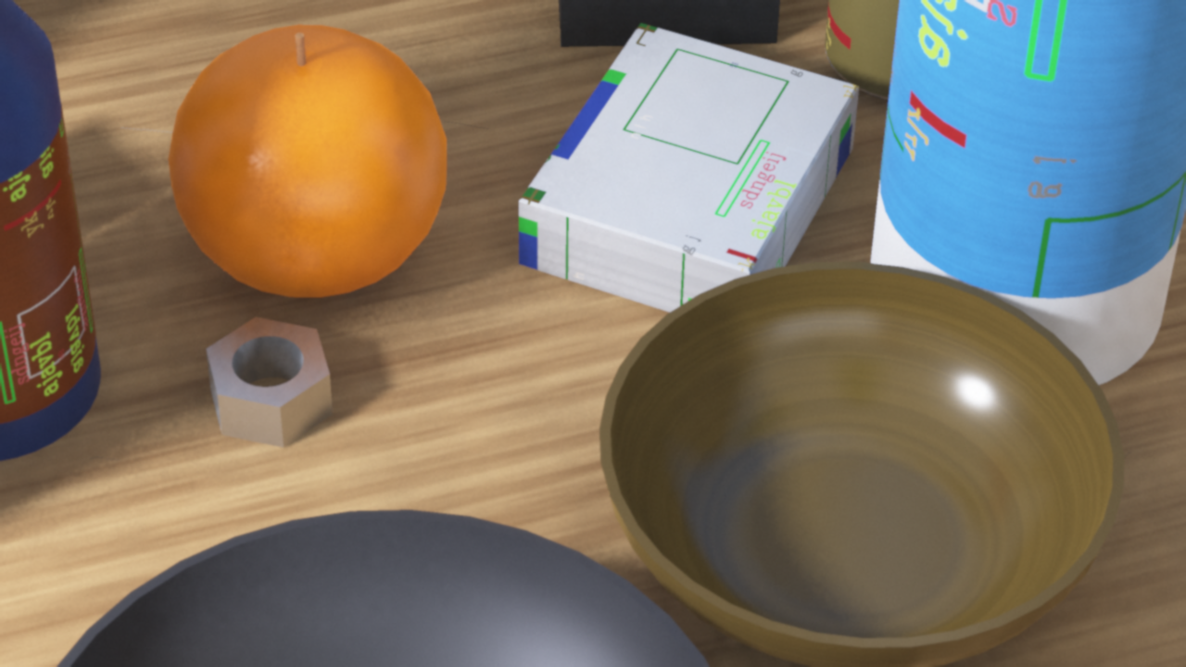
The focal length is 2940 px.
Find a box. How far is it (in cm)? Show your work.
Pixel: (686, 170)
Endpoints: (563, 135), (814, 215)
Size in the image = sqrt((814 - 563)^2 + (215 - 135)^2) = 263 px
Real size ≈ 8.0 cm
Depth = focal length * real size / size in the image = 2940 * 8.0 / 263 = 89.4 cm
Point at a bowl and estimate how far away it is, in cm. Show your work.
Pixel: (860, 464)
Endpoints: (601, 464), (1123, 464)
Size in the image = 1123 - 601 = 522 px
Real size ≈ 13.8 cm
Depth = focal length * real size / size in the image = 2940 * 13.8 / 522 = 77.7 cm
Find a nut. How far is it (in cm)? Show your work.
Pixel: (269, 359)
Endpoints: (254, 318), (286, 446)
Size in the image = sqrt((286 - 254)^2 + (446 - 318)^2) = 132 px
Real size ≈ 4.0 cm
Depth = focal length * real size / size in the image = 2940 * 4.0 / 132 = 89.1 cm
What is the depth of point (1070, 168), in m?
0.79
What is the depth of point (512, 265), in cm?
88.9
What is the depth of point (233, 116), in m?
0.83
